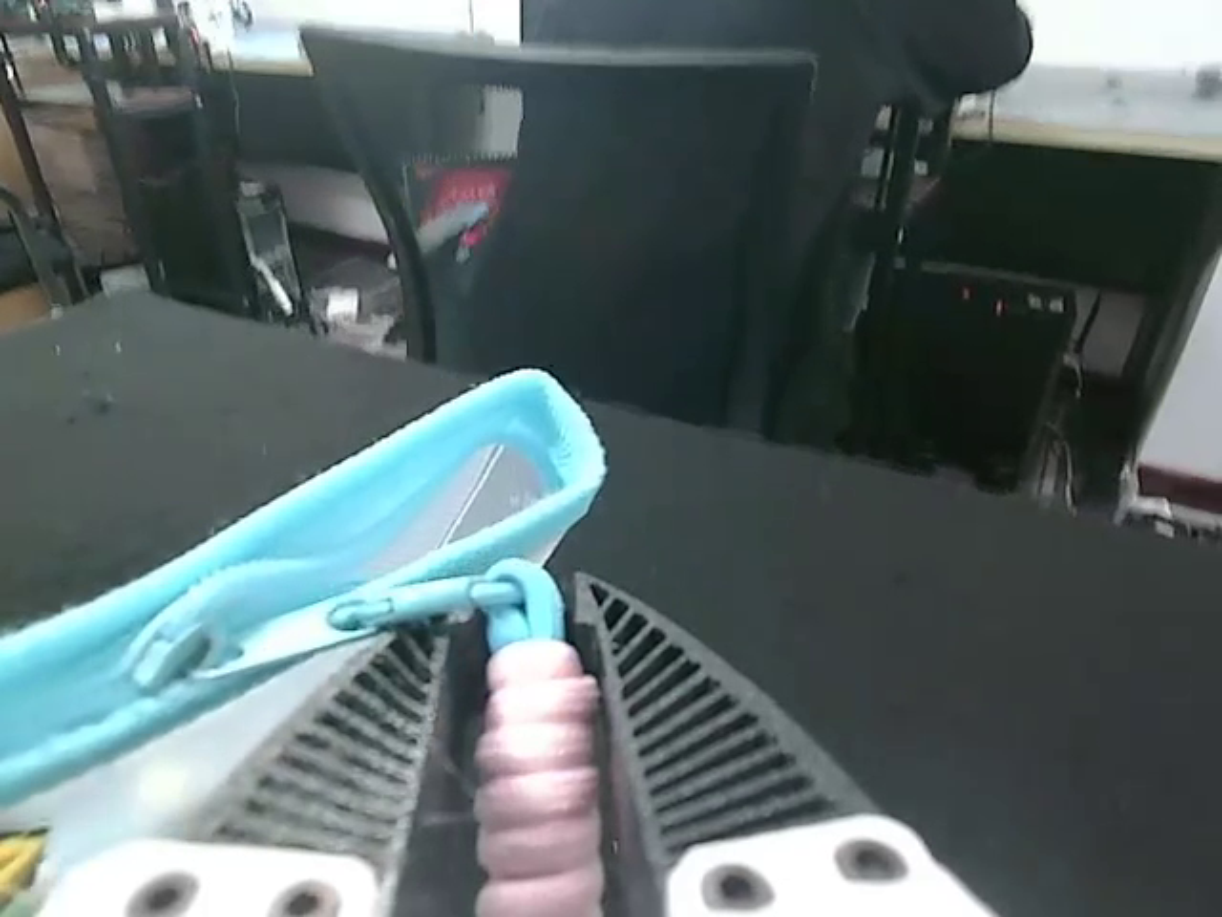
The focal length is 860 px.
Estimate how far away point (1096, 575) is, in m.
0.363
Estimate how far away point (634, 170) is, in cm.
77.0
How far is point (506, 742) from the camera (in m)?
0.112
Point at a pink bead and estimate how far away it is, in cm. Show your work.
Position in the image: (535, 765)
Opposite edges: (480, 778), (598, 778)
Size in pixels = 598 - 480 = 118 px
Physical size ≈ 1.5 cm
Depth = focal length * physical size / size in pixels = 860 * 1.5 / 118 = 10.9 cm
